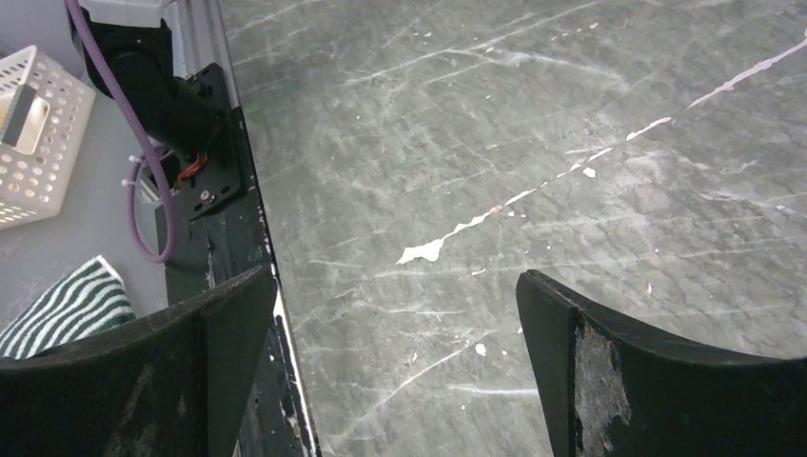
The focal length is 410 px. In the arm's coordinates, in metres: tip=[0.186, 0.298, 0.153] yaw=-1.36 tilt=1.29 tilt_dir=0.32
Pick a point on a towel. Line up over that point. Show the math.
Towel: at (82, 307)
Going straight down, the gripper lands at: (482, 335)
Gap right in the image ≈ -0.374 m
Gap up in the image ≈ 0.041 m
Image right, in the arm's axes = (cos(yaw), sin(yaw)) = (cos(-1.36), sin(-1.36)) = (0.209, -0.978)
Image up, in the arm's axes = (-sin(yaw), cos(yaw)) = (0.978, 0.209)
Move = gap right × image right + gap up × image up = -0.374 × (0.209, -0.978) + 0.041 × (0.978, 0.209) = (-0.038, 0.374) m
New position = tip + move = (0.186, 0.298) + (-0.038, 0.374) = (0.148, 0.672) m
Length of the move = √((-0.038)² + 0.374²) = 0.376 m
Lined up already (within 0.02 m)? 0.376 ≥ 0.02, so no
